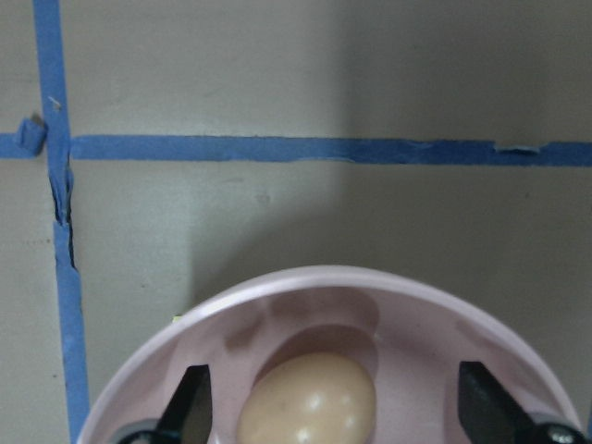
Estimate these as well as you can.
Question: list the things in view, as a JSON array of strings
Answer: ["pale pink bowl", "rounded yellowish-peach object", "blue tape", "grey surface", "dark gripper fingers"]

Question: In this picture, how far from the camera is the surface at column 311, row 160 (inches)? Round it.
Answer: 7 in

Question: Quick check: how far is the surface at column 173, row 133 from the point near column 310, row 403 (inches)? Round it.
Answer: 5 in

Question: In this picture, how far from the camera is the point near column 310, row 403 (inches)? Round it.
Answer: 6 in

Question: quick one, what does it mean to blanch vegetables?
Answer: Boil briefly, then chill in ice water

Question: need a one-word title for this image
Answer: Bowl

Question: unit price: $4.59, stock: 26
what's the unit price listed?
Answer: $4.59

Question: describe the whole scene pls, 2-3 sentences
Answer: A pale pink bowl sits on a grey surface marked with crossing strips of blue tape. Inside it is a smooth, shiny, rounded object in a yellowish-peach colour. Dark gripper fingers show at the bottom of the frame on either side of the object.

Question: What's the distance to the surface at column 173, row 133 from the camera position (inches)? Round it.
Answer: 7 in

